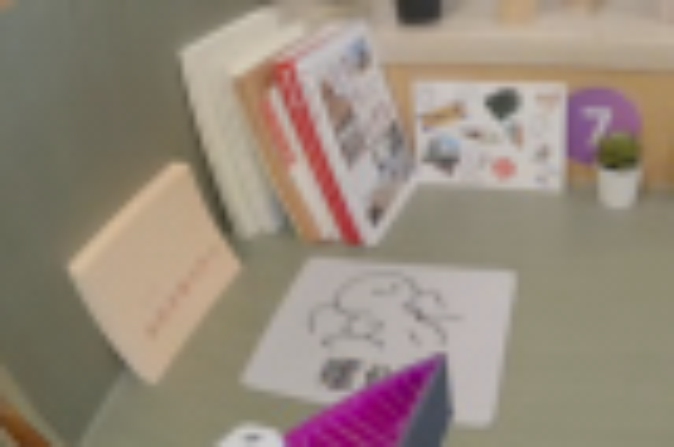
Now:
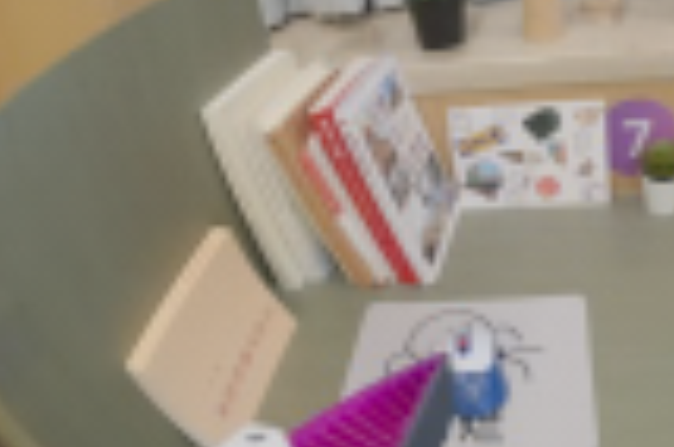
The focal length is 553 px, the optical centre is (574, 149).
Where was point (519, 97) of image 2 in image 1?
[483, 75]
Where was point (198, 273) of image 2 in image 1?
[150, 200]
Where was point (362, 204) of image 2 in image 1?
[312, 155]
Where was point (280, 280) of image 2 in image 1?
[235, 227]
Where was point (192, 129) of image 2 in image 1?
[169, 69]
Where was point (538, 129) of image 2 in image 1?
[499, 108]
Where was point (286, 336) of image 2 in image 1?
[228, 277]
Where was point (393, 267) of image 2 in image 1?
[337, 224]
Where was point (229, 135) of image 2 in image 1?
[202, 79]
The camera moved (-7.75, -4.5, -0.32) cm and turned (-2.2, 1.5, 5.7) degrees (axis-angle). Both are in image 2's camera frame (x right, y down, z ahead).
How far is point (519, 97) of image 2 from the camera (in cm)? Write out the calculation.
Same point in image 1: (483, 75)
Lens distortion: small
Corrected for the turn = (483, 75) rotated by (2.2, -1.5, -5.7) degrees = (459, 63)
Disparity in x = 459 − 519 = -60 px
Pixels from centre = 459 − 574 = -115 px
Depth = (focal length × move right − pixels from centre × move ahead) ÷ disparity = (553 × (-7.75) − (-115) × (-0.32)) ÷ (-60) = (-4285.75 − 36.8) ÷ (-60) = -4322.55 ÷ (-60) = 72.0 cm
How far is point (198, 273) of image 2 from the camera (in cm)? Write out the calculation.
Same point in image 1: (150, 200)
Lens distortion: too large to triangulate
Estimated depth ≈ 44.9 cm
